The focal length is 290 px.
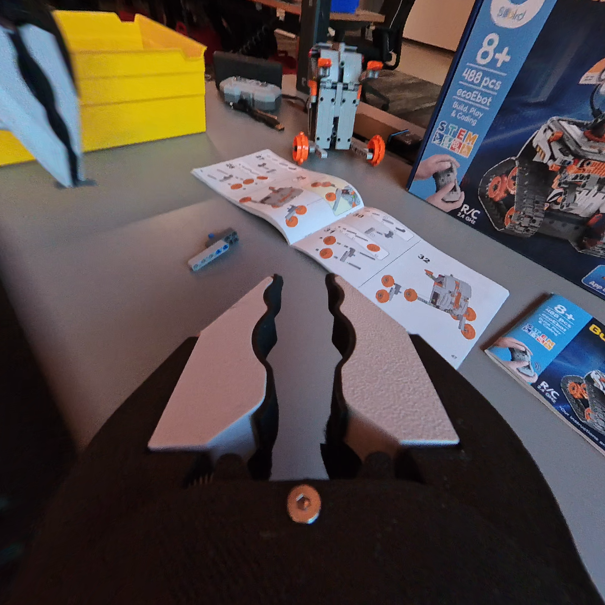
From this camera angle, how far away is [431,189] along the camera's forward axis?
0.367 metres

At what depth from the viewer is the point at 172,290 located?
0.242 metres

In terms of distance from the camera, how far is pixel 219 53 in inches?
21.07

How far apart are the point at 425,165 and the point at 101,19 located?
525 mm

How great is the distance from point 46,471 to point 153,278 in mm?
146

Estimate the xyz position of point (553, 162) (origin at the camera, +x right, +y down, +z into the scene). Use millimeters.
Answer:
(236, -133, 267)

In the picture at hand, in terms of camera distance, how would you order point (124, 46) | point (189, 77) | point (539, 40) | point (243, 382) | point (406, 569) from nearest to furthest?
point (406, 569)
point (243, 382)
point (539, 40)
point (189, 77)
point (124, 46)

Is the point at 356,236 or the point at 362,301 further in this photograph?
the point at 356,236

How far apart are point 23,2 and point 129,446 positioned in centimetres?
30.1

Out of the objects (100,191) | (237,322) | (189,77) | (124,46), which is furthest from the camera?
(124,46)

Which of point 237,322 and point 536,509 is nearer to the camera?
point 536,509

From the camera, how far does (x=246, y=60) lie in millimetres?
539

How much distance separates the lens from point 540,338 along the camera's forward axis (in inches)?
9.43

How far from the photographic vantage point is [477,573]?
4.2 centimetres

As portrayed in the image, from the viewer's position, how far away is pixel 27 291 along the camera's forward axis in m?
0.226

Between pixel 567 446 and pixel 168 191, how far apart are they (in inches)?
16.68

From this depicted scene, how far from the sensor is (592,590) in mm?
43

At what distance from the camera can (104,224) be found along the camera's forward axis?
0.286 meters

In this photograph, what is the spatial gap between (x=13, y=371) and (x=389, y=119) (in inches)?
26.57

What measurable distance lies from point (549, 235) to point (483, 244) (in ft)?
0.194

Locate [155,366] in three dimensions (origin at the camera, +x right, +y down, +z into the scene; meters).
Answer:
(-0.099, 0.043, 0.197)

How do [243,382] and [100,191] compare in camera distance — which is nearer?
[243,382]

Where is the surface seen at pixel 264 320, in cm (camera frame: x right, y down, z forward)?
(-1.3, 0.6, 10.2)
